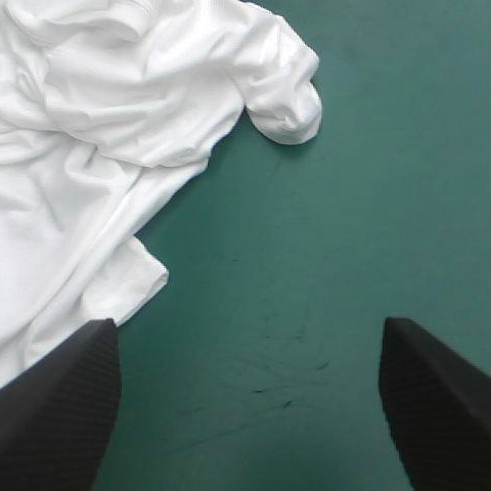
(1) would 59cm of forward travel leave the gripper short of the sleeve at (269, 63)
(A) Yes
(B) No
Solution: (B) No
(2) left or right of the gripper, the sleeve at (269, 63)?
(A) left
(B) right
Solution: (B) right
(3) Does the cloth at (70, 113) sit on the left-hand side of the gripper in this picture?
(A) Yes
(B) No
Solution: (A) Yes
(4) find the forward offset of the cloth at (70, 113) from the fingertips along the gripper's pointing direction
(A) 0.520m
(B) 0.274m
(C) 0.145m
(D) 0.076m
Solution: (B) 0.274m
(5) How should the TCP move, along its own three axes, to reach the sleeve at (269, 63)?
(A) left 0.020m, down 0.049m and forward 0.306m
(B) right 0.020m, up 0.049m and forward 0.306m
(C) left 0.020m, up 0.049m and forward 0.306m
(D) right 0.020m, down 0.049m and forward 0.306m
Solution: (B) right 0.020m, up 0.049m and forward 0.306m
